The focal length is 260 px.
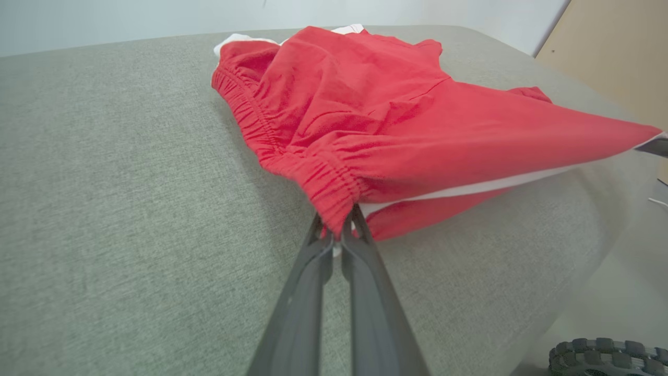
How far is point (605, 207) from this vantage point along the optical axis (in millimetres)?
242

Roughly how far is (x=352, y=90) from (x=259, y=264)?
0.148 m

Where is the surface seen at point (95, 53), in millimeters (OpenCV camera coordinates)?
(-266, -162, 263)

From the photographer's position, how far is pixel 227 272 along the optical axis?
0.137 m

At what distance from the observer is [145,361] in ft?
0.365

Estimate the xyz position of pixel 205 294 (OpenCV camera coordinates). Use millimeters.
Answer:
(-68, 49, 130)

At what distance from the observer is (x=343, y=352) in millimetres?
129

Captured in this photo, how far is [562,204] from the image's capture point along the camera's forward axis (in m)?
0.226

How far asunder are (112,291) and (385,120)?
0.200 m

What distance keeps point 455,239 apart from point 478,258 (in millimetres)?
20

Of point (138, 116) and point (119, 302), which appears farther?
point (138, 116)

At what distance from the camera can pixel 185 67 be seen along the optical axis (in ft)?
0.822

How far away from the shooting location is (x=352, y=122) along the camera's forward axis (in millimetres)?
172

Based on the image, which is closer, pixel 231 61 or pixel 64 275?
pixel 64 275

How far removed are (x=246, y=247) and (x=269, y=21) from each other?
573 mm

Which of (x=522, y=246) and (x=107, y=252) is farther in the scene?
(x=522, y=246)

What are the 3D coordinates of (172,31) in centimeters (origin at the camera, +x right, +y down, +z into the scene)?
(-30.9, -31.8, 45.9)

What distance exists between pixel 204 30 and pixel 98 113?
40.6 centimetres

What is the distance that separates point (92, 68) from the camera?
235mm

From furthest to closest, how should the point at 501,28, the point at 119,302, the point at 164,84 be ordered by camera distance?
the point at 501,28, the point at 164,84, the point at 119,302

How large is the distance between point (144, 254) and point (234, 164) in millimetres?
76

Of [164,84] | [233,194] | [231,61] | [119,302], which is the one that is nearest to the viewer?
[119,302]

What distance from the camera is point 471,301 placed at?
6.31 inches
